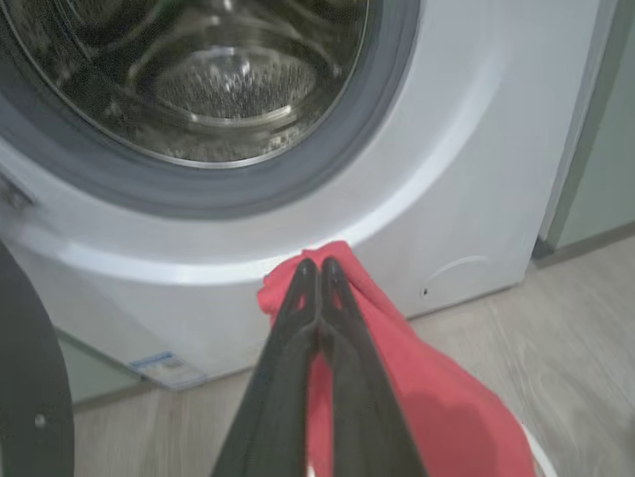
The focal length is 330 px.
Point (x=42, y=142) has a depth from the camera of 9.8 inches.
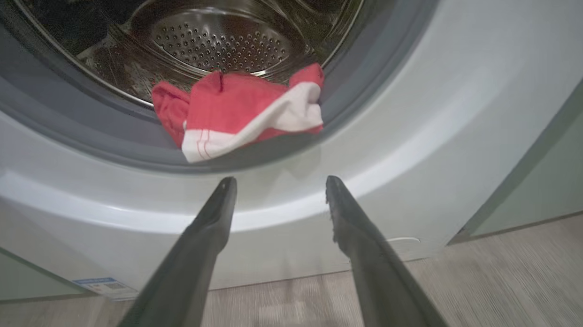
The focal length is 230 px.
Point (x=42, y=285) has a depth from the camera of 13.6 inches.
